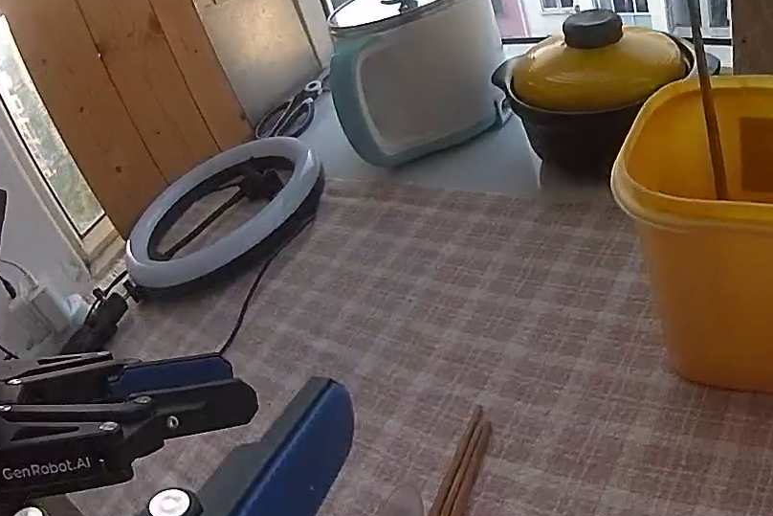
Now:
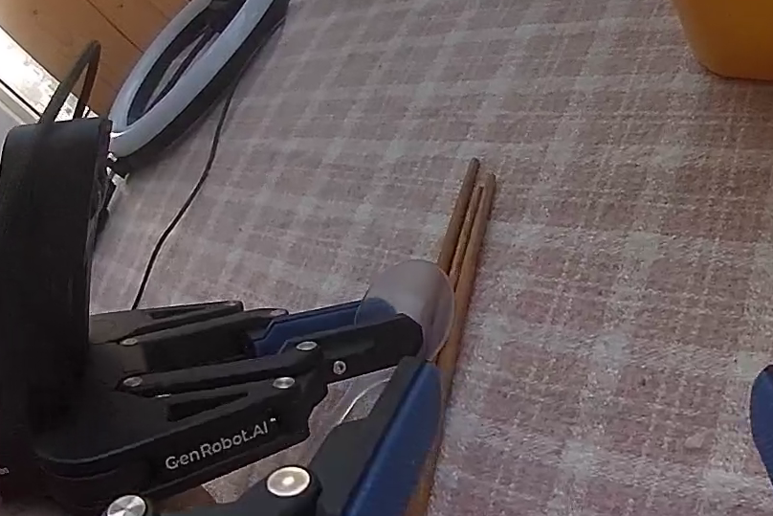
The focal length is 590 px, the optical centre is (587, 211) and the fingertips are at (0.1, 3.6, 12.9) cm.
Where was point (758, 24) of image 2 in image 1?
[719, 355]
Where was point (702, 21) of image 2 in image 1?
[680, 345]
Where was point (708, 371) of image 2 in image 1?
out of view
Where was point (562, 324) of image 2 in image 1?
out of view
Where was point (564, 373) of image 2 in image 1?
out of view
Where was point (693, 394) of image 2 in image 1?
out of view
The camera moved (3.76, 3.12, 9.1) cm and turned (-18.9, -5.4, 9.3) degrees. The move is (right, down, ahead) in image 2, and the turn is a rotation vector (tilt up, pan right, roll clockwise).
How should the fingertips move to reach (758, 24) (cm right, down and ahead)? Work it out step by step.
Match in image 1: (719, 355)
Lens distortion: too large to triangulate
Depth ≈ 20.4 cm
Right of the camera ≈ 6.3 cm
Down from the camera ≈ -6.9 cm
From the fingertips = (right, down, depth) - fingertips = (6.3, -6.9, 20.4) - (0.1, 3.6, 12.9) = (6.2, -10.5, 7.5) cm
Between the fingers? no
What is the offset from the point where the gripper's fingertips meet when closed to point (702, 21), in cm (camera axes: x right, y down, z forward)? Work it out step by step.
Match in image 1: (680, 345)
Lens distortion: too large to triangulate
Depth ≈ 21.6 cm
Right of the camera ≈ 4.4 cm
Down from the camera ≈ -7.3 cm
From the fingertips = (right, down, depth) - fingertips = (4.4, -7.3, 21.6) - (0.1, 3.6, 12.9) = (4.3, -10.9, 8.7) cm
Between the fingers? no
